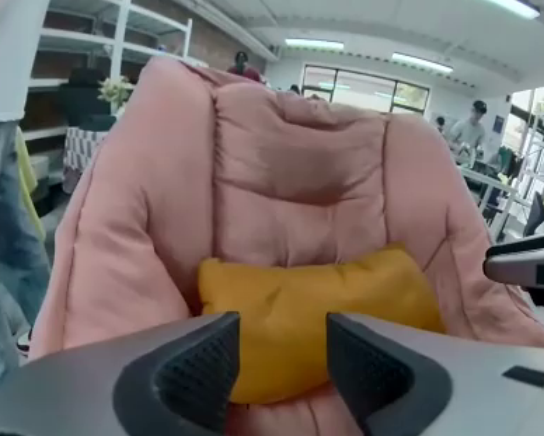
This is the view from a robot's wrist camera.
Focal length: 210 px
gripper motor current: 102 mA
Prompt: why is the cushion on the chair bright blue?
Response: the cushion isn't blue, it's a mustard yellow.

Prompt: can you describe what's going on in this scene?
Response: a gripper is open in front of a padded pink chair with a mustard yellow cushion on it. behind it is a bright room with shelves, ceiling lights and windows, and a few people are around in the background.

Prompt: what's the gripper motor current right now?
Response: 102 mA

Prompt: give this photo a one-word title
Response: armchair

Prompt: Of point column 299, row 375 and point column 379, row 105, which sits deeper in the scene?
Response: point column 379, row 105

